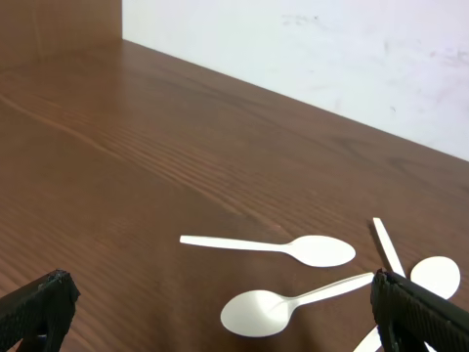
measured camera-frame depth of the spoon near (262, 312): 0.251 m.
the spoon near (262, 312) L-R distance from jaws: Right by 0.034 m.
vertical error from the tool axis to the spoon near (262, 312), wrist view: Down by 0.135 m.
